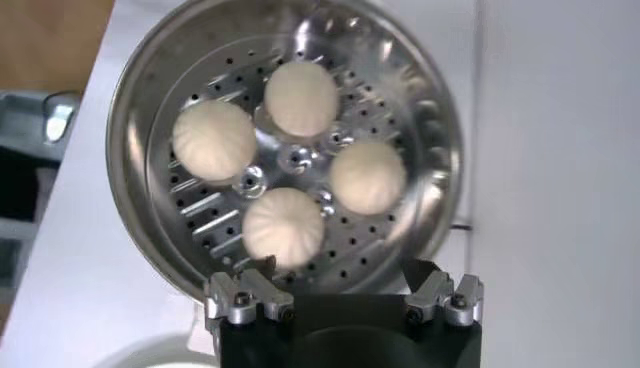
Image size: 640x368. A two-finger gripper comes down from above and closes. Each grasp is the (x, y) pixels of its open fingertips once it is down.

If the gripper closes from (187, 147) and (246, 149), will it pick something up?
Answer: No

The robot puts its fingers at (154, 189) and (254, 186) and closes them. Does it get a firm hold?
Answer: No

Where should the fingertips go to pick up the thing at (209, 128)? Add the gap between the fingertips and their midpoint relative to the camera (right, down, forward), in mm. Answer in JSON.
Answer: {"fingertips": [[170, 161], [260, 125]], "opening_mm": 90, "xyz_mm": [-102, -40, 311]}

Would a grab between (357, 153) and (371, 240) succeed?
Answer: No

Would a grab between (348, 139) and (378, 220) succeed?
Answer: Yes

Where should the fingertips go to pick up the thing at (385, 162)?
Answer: [[341, 141], [388, 216]]

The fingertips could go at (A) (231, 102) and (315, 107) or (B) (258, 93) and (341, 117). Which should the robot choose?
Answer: B

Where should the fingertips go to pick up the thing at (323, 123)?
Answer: [[258, 91], [342, 117]]

